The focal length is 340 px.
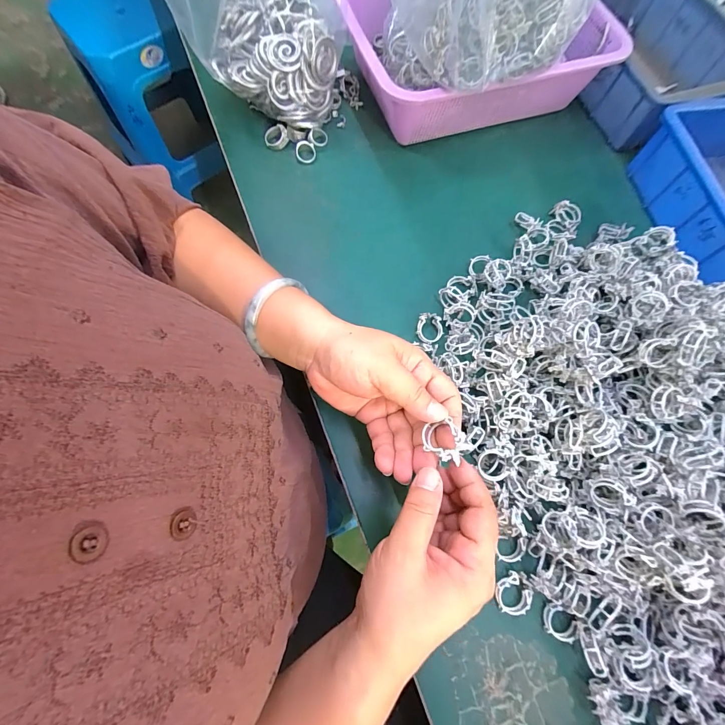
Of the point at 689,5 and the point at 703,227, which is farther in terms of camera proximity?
the point at 689,5

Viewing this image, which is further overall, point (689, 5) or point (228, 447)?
point (689, 5)

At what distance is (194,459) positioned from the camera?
0.17 meters

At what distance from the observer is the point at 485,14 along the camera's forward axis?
297 millimetres

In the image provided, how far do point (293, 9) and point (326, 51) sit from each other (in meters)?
0.08

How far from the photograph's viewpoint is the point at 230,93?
41.0cm

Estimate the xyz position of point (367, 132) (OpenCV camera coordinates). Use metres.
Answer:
(0.006, -0.293, 0.437)

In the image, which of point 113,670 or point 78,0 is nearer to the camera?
point 113,670

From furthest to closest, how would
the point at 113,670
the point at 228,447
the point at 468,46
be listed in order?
the point at 468,46, the point at 228,447, the point at 113,670

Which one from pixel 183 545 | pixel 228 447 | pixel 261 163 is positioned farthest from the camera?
pixel 261 163

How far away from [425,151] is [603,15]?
0.24m

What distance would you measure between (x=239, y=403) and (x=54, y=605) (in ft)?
0.36

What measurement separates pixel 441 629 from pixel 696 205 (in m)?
0.47

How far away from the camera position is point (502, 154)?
0.43 m

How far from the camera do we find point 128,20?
0.84 metres

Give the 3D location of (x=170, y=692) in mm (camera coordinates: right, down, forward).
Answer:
(-79, 136, 141)

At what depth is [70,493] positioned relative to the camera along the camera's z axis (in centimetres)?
13.5

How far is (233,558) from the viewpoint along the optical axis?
0.18 meters

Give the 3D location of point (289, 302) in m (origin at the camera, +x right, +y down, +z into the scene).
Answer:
(-0.056, -0.046, 0.263)

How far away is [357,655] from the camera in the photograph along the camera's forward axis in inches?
7.34

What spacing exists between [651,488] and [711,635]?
9.9 centimetres

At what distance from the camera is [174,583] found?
15.5cm

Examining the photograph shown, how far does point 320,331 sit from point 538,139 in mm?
417
